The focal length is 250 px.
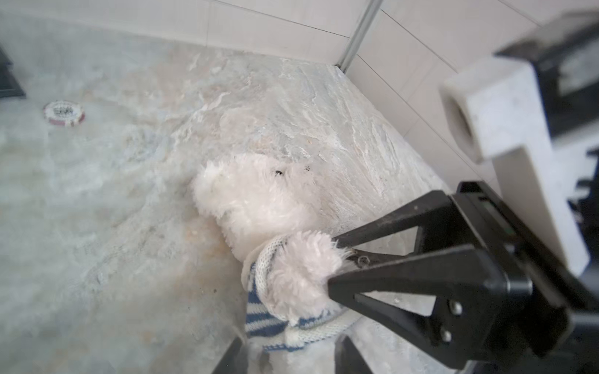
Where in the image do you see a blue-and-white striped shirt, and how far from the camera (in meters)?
(266, 316), 0.162 meters

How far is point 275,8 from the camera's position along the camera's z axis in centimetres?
63.6

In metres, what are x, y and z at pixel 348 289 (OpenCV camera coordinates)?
(0.028, 0.056, 0.139)

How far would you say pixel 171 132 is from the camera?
14.28 inches

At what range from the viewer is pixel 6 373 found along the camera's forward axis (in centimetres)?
15.6

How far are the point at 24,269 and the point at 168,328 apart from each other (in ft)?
0.43

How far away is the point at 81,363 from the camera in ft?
0.57

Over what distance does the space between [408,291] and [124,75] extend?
48.6cm

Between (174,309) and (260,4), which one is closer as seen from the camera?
(174,309)

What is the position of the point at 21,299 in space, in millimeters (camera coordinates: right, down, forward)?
(-225, 85, 184)

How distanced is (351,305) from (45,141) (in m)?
0.37

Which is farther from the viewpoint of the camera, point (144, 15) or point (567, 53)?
point (144, 15)

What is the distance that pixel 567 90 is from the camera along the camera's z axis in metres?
0.09

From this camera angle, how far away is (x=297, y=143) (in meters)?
0.48

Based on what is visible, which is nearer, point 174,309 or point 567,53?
point 567,53

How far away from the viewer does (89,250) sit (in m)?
0.23

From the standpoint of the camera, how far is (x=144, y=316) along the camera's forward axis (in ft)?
0.69

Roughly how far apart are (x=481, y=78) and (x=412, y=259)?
0.257 ft
